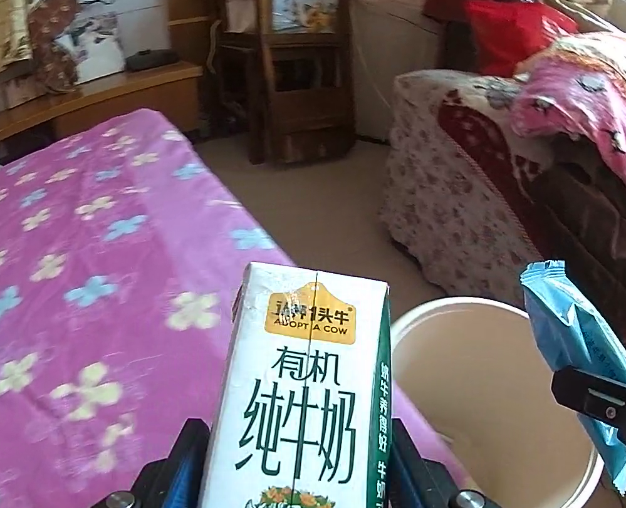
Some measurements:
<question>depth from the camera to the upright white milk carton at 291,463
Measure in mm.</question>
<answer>about 83 millimetres</answer>
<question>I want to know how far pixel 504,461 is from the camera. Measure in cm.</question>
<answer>about 44.2 centimetres</answer>
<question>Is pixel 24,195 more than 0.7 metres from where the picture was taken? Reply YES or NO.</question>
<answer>NO</answer>
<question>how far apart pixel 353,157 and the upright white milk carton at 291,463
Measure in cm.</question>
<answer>about 154.6 centimetres</answer>
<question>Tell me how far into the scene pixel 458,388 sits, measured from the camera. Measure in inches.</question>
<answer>about 18.7 inches</answer>
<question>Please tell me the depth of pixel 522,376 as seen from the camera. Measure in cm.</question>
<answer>about 41.2 centimetres</answer>
